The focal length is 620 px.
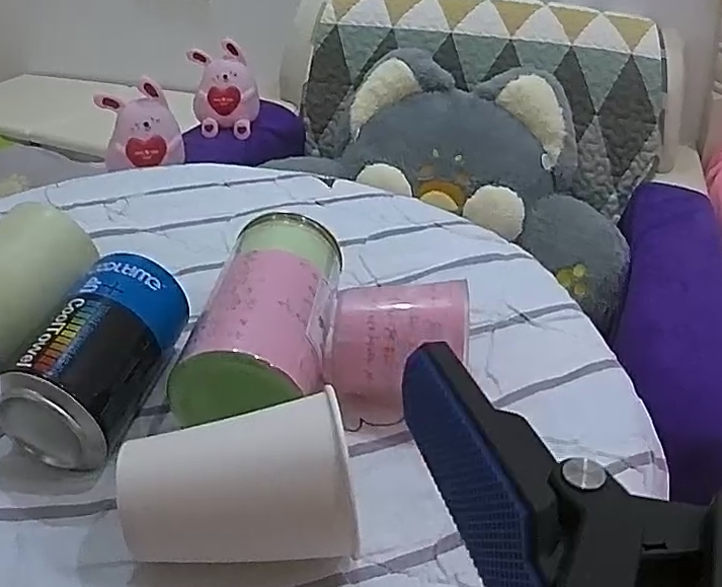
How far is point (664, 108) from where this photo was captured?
947 millimetres

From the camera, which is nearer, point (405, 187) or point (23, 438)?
point (23, 438)

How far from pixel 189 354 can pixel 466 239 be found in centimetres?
27.4

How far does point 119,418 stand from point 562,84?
0.944 m

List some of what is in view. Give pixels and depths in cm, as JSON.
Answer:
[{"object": "pink-and-green canister", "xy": [263, 318], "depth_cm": 29.3}]

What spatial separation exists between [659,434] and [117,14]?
158.7 centimetres

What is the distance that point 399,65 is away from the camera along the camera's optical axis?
100.9cm

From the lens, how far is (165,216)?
0.493 metres

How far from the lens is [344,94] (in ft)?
3.659

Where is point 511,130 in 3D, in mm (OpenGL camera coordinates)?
(243, 241, -936)

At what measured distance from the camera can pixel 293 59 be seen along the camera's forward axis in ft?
3.843

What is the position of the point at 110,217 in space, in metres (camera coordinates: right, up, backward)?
(-0.207, 0.061, -0.487)

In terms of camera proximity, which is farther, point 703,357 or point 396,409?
point 703,357

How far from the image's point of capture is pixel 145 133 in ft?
2.650

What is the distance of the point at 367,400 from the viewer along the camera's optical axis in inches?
13.28

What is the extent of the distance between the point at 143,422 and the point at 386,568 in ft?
0.486

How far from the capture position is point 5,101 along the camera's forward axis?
4.852 feet

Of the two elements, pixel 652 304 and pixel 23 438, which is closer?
pixel 23 438
